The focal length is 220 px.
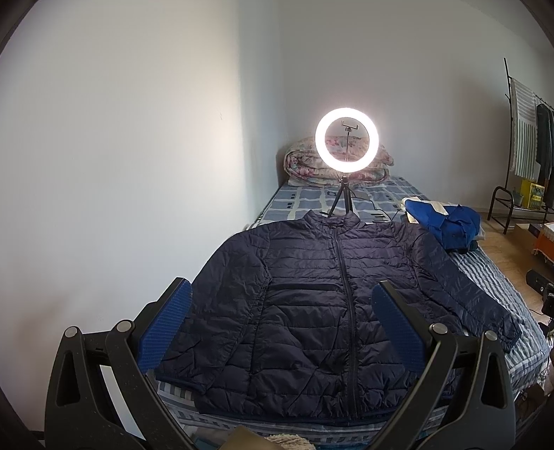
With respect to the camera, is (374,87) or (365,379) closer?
(365,379)

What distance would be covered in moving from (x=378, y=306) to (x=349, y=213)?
77.6cm

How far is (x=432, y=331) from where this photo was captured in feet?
0.207

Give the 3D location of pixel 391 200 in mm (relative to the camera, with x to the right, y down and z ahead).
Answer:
(666, -140, 1142)

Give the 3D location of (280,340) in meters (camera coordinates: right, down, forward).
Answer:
(0.007, 0.227, 0.388)

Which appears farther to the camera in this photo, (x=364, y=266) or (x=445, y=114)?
(x=445, y=114)

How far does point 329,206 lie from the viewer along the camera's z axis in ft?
3.550

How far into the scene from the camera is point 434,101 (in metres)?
1.331

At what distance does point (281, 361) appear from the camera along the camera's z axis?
1.125 ft

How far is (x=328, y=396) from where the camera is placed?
10.48 inches

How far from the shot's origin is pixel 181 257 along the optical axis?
47.3 centimetres

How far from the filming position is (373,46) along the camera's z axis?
4.194 feet

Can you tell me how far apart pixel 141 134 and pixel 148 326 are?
371 mm

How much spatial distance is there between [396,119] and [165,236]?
6.309 feet

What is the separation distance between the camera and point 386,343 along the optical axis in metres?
0.339

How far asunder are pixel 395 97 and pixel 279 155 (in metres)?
1.174

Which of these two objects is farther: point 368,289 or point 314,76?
point 314,76

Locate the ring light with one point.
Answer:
(346, 144)
